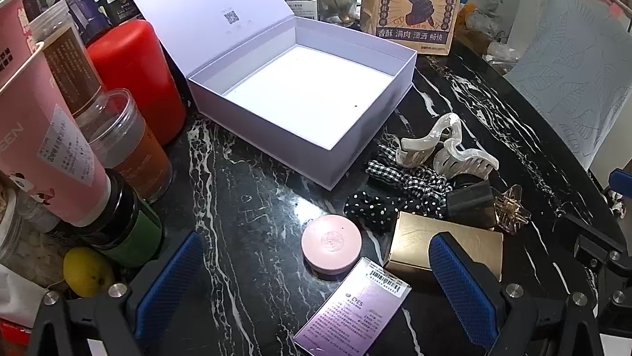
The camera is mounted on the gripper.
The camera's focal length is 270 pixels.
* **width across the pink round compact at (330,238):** 4.9 centimetres
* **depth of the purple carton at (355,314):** 18.0 centimetres
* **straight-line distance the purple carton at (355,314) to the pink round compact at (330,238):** 6.7 centimetres
